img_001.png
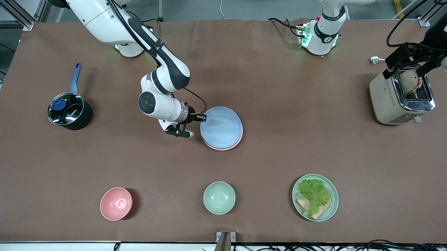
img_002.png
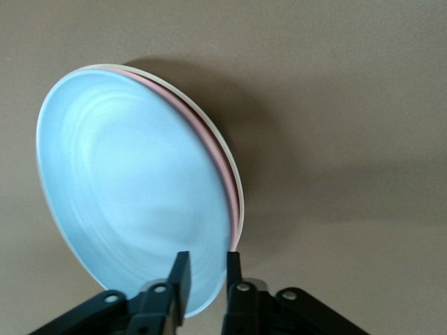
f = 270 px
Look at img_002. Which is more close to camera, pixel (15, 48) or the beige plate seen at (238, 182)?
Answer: The beige plate seen at (238, 182)
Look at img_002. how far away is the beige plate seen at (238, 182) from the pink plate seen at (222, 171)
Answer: 1.7 cm
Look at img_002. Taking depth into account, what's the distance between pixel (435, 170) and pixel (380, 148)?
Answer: 3.5 cm
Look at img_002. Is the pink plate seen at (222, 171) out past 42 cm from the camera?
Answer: No
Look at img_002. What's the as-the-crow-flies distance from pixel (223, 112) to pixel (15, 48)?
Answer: 20.6 cm
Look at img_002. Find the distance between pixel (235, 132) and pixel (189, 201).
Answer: 6.3 cm
